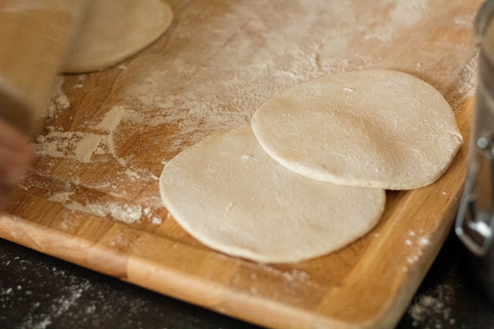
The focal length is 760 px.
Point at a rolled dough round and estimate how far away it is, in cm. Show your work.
Position in the image: (262, 201)
Edges: (161, 177), (369, 229)
Size in the image = sqrt((369 - 161)^2 + (229 - 177)^2) = 214 px
Real size: about 13.5 cm
Distance from the camera = focal length * real size / size in the image = 760 * 13.5 / 214 = 47.9 cm
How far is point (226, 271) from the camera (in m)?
0.454
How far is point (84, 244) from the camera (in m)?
0.473
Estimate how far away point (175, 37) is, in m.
0.670
